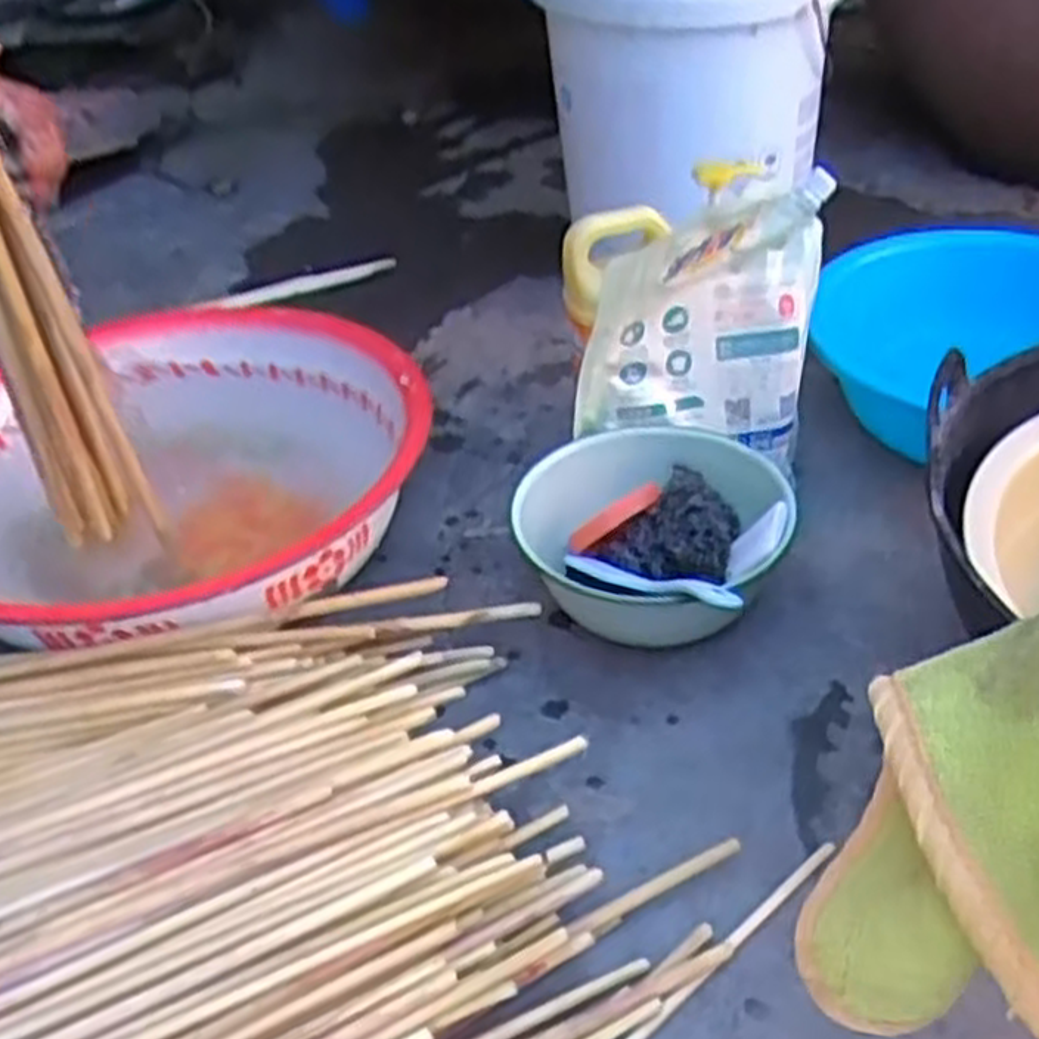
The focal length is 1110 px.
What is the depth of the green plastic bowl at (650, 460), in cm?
84.3
